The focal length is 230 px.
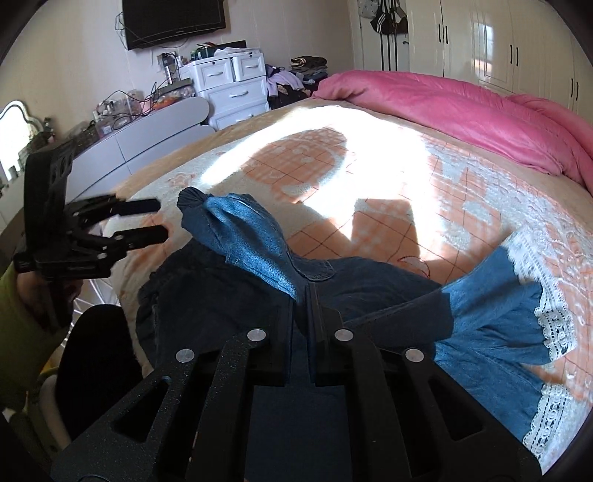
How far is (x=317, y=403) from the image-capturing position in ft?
0.435

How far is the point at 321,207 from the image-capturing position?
32.9cm

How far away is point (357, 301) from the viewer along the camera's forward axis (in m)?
0.182

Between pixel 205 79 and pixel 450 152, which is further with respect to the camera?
pixel 205 79

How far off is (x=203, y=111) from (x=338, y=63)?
2317 millimetres

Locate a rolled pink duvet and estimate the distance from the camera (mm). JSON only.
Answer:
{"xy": [463, 107], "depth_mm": 504}

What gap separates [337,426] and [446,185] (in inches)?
16.16

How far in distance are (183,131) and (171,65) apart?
612 mm

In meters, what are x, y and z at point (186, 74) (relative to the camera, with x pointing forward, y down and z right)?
(1.109, -1.081, -0.739)

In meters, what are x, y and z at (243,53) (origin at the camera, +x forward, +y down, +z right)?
(1.173, -1.264, -0.366)

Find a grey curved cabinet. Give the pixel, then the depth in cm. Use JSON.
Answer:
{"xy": [148, 136], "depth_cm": 98.8}

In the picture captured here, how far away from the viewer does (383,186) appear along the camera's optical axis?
356 millimetres

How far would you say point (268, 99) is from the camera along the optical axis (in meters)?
1.516

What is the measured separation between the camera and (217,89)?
1.210 metres

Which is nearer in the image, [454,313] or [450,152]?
[454,313]

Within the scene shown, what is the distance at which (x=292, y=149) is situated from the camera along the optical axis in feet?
1.602

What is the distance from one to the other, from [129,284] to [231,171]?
0.964 ft

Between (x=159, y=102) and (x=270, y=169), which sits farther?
(x=159, y=102)

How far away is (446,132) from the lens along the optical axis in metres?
0.564

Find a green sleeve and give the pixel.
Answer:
[14,326]
